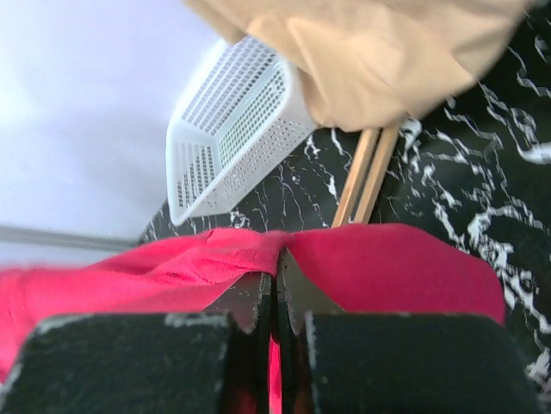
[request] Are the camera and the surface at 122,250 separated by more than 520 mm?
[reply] Yep.
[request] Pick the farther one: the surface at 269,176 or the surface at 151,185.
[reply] The surface at 151,185 lies farther out.
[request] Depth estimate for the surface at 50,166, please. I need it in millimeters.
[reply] The depth is 741 mm.
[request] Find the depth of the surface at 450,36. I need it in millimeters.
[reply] It's about 282 mm away.
